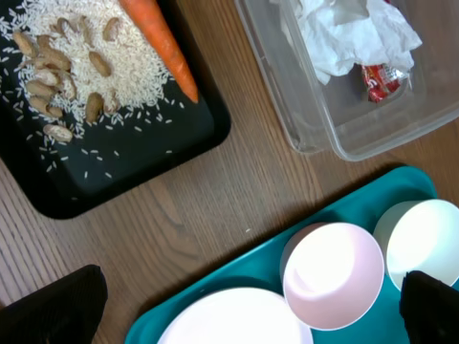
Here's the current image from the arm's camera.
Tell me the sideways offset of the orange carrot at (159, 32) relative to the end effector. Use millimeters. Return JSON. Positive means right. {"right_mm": -86}
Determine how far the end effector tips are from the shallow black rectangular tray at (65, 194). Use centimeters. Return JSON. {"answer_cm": 27.2}
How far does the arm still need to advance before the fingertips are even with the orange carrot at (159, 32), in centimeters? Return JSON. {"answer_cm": 23.7}
